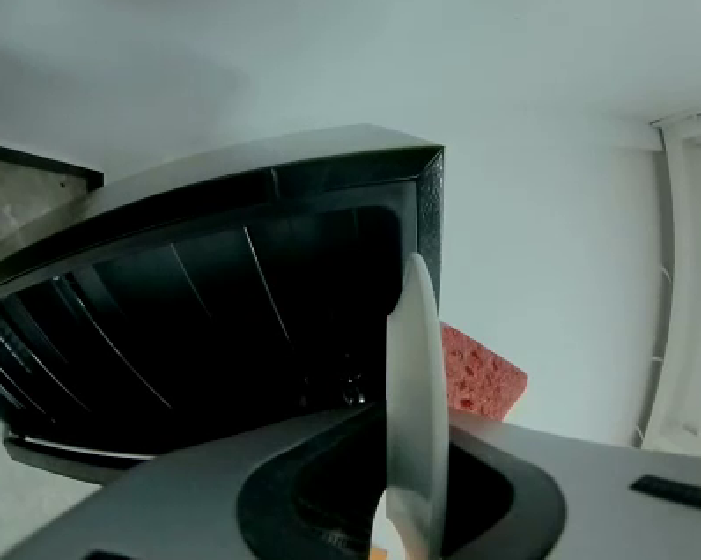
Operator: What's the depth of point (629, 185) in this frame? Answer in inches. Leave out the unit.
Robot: 33.6
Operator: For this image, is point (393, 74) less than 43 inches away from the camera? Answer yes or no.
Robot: Yes.
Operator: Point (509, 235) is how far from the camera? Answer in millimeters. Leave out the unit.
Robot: 885
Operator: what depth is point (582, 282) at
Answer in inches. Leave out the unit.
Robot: 36.6
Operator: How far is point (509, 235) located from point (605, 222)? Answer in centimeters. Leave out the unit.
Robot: 58.3
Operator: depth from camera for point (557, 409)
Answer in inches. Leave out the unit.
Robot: 40.4
